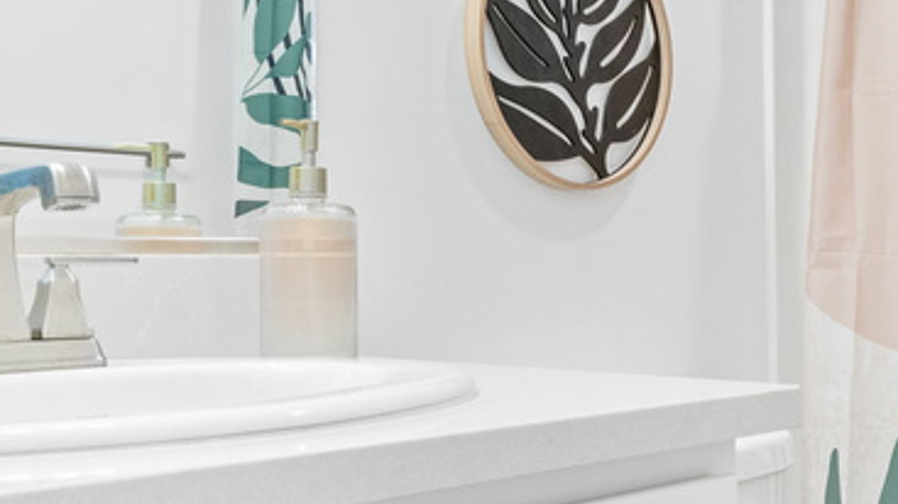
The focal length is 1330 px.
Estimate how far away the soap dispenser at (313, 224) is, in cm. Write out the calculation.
Opposite edges: (307, 118), (306, 358)
Real span ≈ 20.2 cm
Apparent span = √((307 - 306)² + (358 - 118)²) = 240 px
Distance from the camera = focal length · real span / apparent span = 1330 · 20.2 / 240 = 111.9 cm
